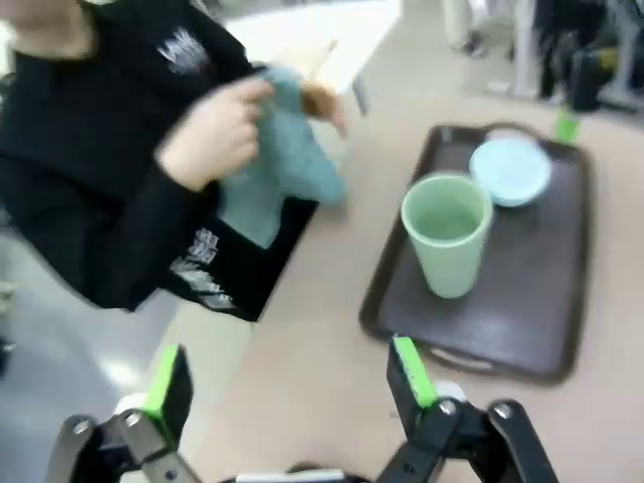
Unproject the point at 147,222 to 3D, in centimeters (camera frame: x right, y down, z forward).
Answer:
(-19.0, -3.0, 38.6)

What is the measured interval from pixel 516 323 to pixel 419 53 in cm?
238.4

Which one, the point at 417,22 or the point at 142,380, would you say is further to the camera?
the point at 417,22

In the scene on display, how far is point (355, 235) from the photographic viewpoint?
56.2 cm

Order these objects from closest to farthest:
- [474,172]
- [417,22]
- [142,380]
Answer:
[474,172] < [142,380] < [417,22]

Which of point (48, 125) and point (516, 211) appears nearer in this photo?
point (48, 125)

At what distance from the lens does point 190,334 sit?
1632mm

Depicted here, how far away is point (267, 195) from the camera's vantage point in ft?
1.729

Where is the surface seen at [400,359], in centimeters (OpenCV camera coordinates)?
(3.0, 3.8, 12.0)

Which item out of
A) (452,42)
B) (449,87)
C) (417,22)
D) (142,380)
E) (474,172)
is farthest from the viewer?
(417,22)

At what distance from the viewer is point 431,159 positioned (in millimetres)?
578

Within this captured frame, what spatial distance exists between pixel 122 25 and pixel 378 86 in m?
2.055

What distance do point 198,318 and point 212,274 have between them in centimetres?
122.6

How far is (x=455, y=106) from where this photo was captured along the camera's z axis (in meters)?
0.639

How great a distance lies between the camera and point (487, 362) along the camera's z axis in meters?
0.400

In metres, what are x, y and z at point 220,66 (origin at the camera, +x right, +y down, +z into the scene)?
(-0.142, -0.277, 0.497)

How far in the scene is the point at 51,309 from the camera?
206.7cm

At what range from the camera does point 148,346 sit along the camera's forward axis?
1654 mm

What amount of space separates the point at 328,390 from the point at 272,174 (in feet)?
1.008

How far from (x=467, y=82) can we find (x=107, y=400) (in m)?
2.710

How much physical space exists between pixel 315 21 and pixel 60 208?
1057 millimetres

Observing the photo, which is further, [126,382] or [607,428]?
[126,382]

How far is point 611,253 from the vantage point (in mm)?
399
